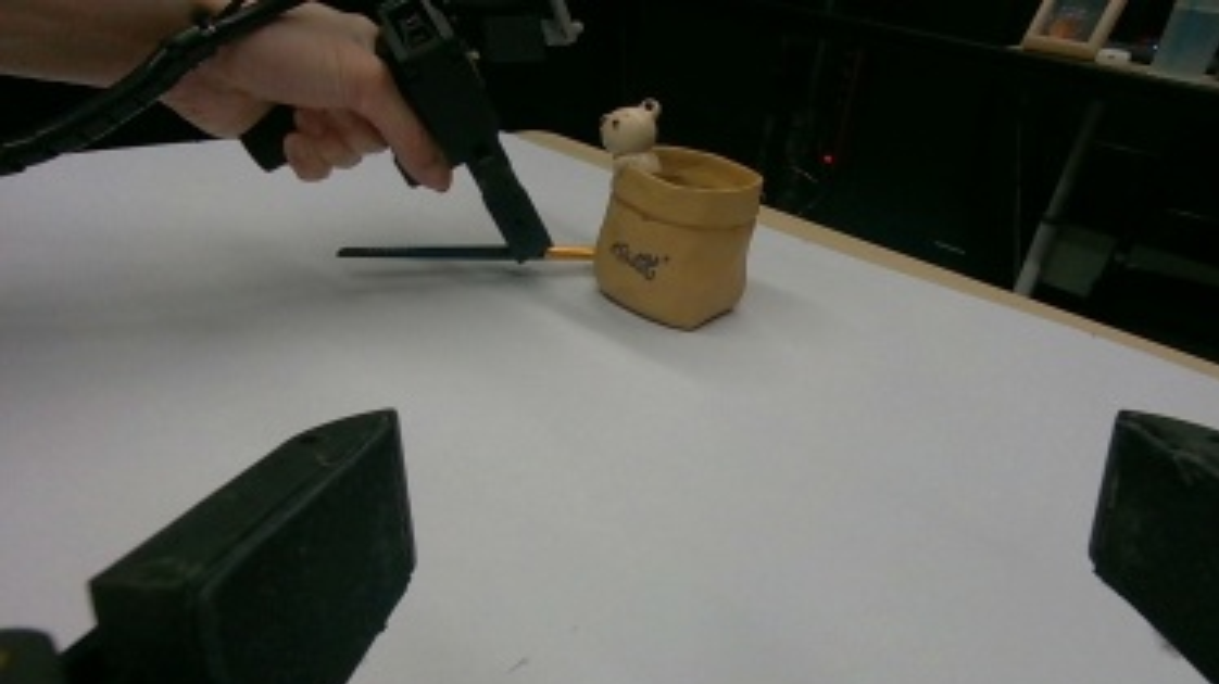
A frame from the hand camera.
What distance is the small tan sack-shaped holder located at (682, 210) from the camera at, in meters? 0.345 meters
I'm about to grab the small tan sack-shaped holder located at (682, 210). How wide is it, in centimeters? 7.5 centimeters
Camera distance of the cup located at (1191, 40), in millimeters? 1102 millimeters
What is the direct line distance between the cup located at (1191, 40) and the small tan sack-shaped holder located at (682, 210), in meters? 1.187 meters
